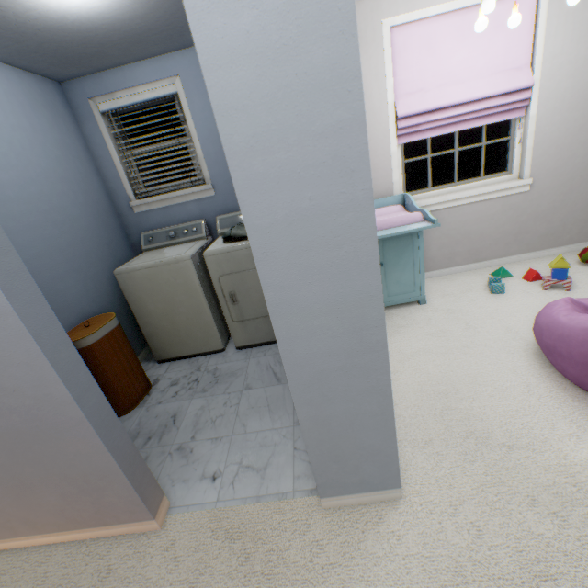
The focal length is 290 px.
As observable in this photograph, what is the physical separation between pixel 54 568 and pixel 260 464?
1.03 metres

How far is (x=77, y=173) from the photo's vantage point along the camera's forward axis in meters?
2.55

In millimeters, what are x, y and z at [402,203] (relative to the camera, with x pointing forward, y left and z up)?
(2811, -1041, 865)

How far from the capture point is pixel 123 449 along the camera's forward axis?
1.29 meters

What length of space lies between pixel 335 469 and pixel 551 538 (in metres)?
0.83

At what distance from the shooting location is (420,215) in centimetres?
237

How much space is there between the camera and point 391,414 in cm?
113

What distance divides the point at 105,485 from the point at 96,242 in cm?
207

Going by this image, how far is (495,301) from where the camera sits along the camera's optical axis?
8.54 feet

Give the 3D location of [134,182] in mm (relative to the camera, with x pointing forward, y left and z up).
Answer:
(2947, 1598, 1119)

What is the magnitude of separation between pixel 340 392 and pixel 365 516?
0.67 m

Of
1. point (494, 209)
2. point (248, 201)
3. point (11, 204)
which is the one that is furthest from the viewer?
point (494, 209)

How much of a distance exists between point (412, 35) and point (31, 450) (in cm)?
369

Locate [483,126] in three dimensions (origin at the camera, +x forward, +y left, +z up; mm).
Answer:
(2768, -1786, 1578)

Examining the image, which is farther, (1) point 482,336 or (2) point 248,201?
(1) point 482,336

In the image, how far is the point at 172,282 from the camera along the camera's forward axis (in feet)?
8.20

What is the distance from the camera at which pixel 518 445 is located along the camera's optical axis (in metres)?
1.45

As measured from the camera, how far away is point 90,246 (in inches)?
100.0

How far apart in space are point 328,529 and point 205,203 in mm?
2773

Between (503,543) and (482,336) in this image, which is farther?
(482,336)

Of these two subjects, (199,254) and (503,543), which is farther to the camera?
(199,254)

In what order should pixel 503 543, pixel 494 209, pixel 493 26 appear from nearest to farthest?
pixel 503 543 < pixel 493 26 < pixel 494 209

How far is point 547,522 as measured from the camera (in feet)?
3.79
